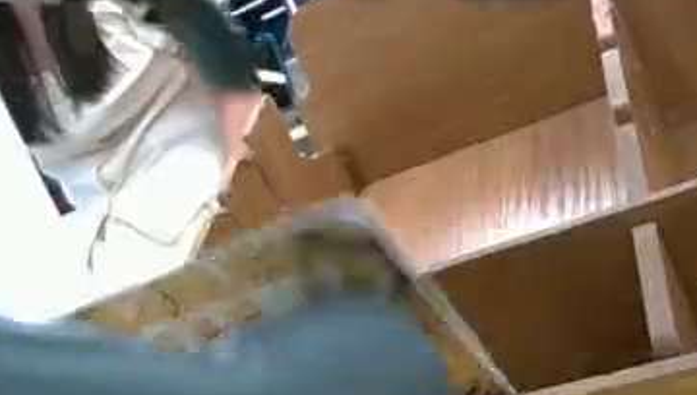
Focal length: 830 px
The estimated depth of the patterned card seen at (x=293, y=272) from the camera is 98 mm.
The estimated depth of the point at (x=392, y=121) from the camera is 253 mm.
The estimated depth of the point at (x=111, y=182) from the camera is 902 mm.
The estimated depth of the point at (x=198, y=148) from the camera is 915 mm.
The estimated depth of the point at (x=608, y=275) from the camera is 128 mm.
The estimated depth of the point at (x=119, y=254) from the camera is 876 mm.
